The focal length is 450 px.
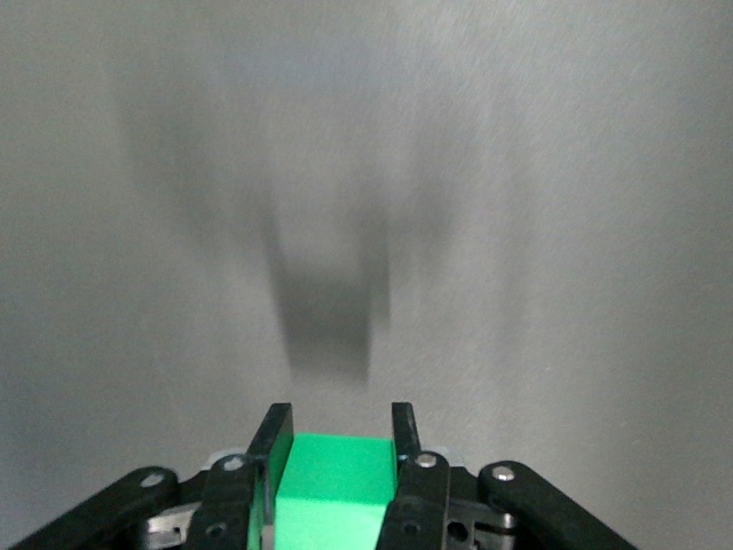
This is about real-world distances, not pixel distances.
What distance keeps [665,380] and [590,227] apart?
3.07 inches

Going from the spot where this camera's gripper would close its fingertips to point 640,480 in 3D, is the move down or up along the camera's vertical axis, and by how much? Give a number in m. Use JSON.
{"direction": "down", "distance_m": 0.032}

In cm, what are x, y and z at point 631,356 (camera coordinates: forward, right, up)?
(19.1, 11.3, -3.3)

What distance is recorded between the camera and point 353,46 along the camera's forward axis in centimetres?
16.8

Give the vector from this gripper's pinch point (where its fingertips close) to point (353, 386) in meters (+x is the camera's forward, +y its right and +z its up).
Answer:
(0.043, 0.003, 0.012)

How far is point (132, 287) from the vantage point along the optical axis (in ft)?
0.67

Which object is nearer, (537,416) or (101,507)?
(101,507)

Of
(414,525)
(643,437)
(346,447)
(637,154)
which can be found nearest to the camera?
(414,525)

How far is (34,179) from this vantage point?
19.4 centimetres

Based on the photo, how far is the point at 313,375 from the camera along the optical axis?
0.680ft

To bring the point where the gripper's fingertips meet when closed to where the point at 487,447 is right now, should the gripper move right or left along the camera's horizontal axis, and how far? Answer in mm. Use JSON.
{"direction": "right", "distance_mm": 66}

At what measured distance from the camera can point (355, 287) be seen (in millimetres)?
194

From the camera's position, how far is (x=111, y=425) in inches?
8.88

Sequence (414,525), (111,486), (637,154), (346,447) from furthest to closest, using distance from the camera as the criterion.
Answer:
(637,154) > (346,447) > (111,486) > (414,525)

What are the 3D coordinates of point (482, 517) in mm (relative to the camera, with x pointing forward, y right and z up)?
(105, 27, -56)

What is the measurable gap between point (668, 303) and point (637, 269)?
20 millimetres

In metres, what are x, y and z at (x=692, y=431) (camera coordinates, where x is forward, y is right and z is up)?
(0.197, 0.144, -0.068)

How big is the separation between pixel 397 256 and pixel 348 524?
0.10 meters

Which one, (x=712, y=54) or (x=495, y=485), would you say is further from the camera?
(x=712, y=54)

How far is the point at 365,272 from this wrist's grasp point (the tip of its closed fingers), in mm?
72

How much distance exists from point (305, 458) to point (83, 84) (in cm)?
17.3

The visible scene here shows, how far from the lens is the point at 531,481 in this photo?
0.11 m

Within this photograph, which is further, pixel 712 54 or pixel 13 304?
pixel 13 304

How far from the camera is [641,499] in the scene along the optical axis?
20.9cm

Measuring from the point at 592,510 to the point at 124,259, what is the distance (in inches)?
9.88

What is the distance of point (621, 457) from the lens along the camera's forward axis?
0.669ft

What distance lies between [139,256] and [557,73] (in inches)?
7.45
